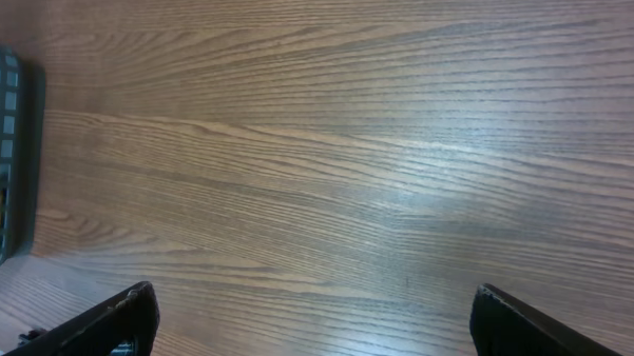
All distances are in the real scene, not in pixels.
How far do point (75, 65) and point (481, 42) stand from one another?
585 mm

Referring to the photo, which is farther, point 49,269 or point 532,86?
point 49,269

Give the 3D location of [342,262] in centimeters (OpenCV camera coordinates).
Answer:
(2.8, 9.2, 37.3)

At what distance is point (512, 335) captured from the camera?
0.251 ft

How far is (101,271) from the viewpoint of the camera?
1.651 feet

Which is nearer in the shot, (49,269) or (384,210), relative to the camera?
(384,210)

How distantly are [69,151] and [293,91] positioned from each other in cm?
39.8

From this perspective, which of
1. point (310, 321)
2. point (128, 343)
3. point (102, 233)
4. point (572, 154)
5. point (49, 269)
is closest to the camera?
point (128, 343)

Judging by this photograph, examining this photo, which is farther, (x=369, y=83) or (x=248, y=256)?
(x=248, y=256)

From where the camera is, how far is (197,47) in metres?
0.450

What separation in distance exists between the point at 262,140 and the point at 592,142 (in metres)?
0.326

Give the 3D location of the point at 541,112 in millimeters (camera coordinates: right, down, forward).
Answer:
(204, -60, 310)

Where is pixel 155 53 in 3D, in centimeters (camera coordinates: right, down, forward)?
(-22.8, -17.6, 47.6)

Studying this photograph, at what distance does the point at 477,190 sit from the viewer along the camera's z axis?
327mm

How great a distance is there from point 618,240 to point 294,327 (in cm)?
32.0

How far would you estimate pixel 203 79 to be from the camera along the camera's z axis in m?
0.446

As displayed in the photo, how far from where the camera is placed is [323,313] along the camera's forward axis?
1.244 feet

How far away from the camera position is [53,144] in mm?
550

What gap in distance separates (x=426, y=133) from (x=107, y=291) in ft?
1.628

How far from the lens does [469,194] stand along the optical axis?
0.330m

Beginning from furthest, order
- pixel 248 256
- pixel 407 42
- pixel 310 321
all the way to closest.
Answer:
pixel 248 256 > pixel 310 321 > pixel 407 42

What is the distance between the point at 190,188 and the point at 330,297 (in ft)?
0.750

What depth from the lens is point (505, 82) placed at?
0.321 m
